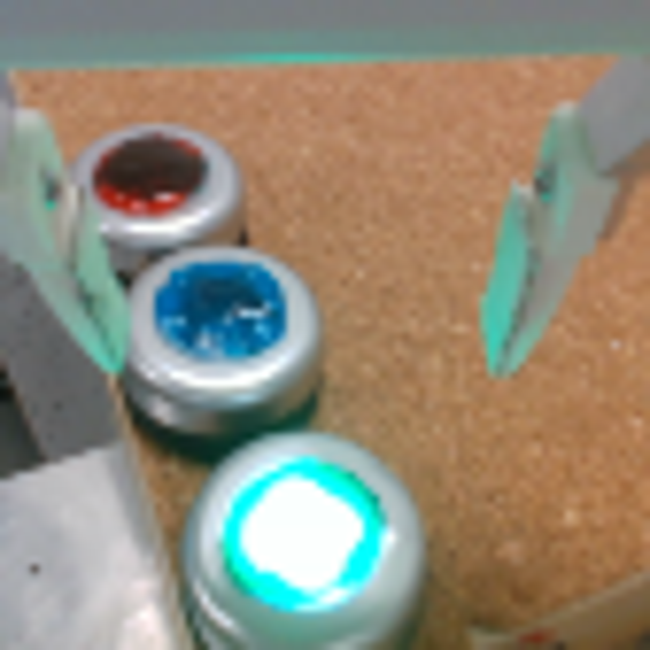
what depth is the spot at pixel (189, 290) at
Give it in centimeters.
Approximately 26.8 cm.
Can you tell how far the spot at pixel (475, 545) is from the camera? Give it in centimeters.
Somewhere near 26.2 cm.
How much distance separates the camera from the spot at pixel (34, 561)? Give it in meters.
About 0.703 m from the camera.
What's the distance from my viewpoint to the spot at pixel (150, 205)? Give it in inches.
About 11.8 in from the camera.
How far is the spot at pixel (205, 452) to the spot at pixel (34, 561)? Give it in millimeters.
It's about 502 mm.
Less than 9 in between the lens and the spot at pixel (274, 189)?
no
